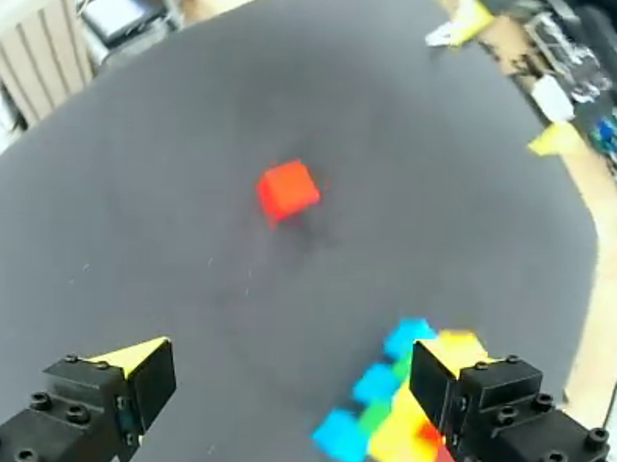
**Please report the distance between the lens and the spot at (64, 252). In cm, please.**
18.3 cm

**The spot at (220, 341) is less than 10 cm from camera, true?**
no

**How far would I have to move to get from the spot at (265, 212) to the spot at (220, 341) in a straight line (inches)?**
3.9 in

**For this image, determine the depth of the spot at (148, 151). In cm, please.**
21.9 cm

